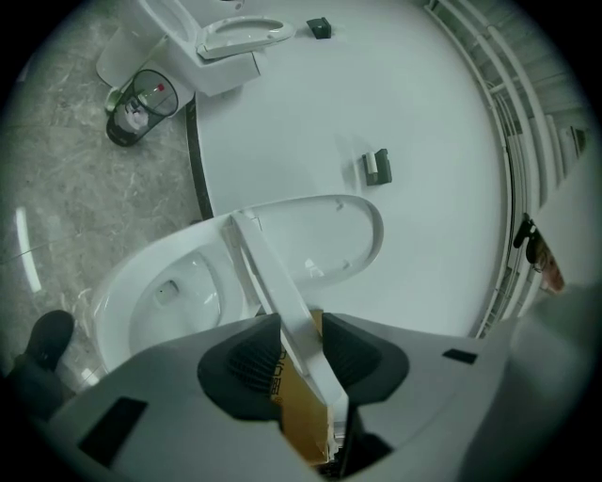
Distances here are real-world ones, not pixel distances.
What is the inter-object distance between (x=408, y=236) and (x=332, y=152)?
674 millimetres

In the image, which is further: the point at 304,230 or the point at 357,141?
the point at 357,141

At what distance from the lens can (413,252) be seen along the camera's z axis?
0.770 m

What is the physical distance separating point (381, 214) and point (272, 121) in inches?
32.59

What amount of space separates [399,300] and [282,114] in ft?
4.688

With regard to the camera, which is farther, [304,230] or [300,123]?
[300,123]

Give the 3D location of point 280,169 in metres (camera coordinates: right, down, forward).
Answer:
(-0.107, -0.405, 0.728)

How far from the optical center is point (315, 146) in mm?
684

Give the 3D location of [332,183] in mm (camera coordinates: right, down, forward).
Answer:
(176, -325, 723)

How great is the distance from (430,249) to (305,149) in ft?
3.320

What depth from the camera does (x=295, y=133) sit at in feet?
2.211

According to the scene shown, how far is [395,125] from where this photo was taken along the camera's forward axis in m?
0.603

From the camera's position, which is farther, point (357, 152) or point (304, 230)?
point (357, 152)

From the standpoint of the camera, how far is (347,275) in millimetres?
612

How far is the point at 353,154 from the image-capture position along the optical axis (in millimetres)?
678

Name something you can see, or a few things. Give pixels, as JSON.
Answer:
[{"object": "toilet seat", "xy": [256, 256]}]

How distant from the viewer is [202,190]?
2.533 ft

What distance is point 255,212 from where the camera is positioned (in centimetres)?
50.3
